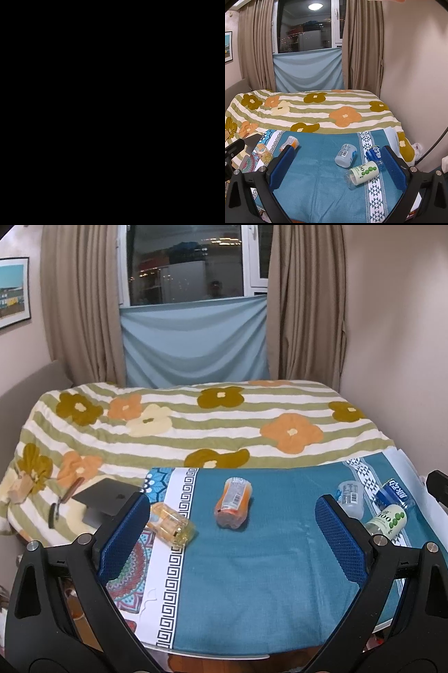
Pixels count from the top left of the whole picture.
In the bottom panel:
Along the camera's viewing axis, the grey laptop at [106, 498] is 23.8 inches out.
The segment joining the grey laptop at [106, 498] and the teal cloth at [252, 570] has a length of 20.4 inches.
From the camera's viewpoint, the closer of the surface at [313, 476] and the surface at [345, 552] is the surface at [345, 552].
From the lens, the orange cup at [234, 508] is about 14.2 inches away.
Of the two, the striped flowered blanket at [201, 428] and the teal cloth at [252, 570], the farther is the striped flowered blanket.
The surface at [164, 341] has a depth from the camera of 54.1 inches.
As the crow flies, the striped flowered blanket at [201, 428] to the orange cup at [234, 508] is 25.8 inches.
The surface at [350, 313] lies at roughly 40.5 inches from the camera.
